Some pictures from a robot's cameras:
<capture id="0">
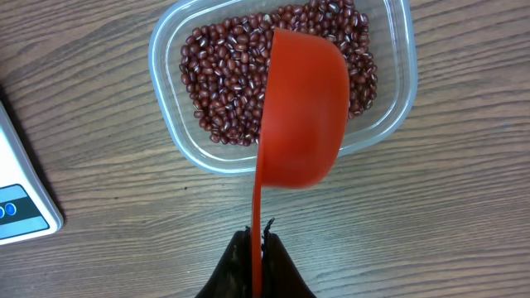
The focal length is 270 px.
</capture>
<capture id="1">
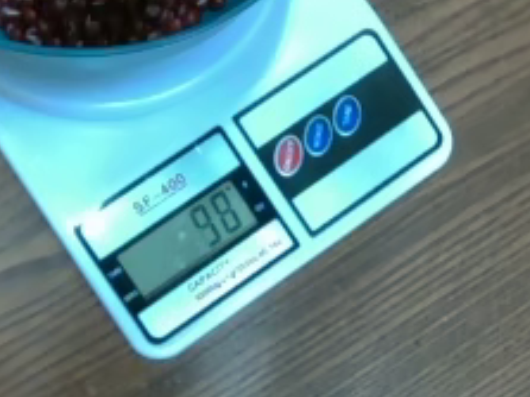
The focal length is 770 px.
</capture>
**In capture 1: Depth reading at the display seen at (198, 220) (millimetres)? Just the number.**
293

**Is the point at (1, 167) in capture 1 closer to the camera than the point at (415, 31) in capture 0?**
No.

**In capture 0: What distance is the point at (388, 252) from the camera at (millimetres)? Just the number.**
267

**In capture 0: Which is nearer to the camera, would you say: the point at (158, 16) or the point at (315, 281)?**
point at (158, 16)

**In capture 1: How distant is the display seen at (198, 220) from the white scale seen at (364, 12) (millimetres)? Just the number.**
106

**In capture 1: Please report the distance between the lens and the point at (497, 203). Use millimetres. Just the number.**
330

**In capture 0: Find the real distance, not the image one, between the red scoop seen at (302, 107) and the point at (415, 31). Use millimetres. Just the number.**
182

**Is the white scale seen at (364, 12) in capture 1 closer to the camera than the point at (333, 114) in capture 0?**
No.

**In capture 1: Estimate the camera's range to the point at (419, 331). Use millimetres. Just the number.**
316

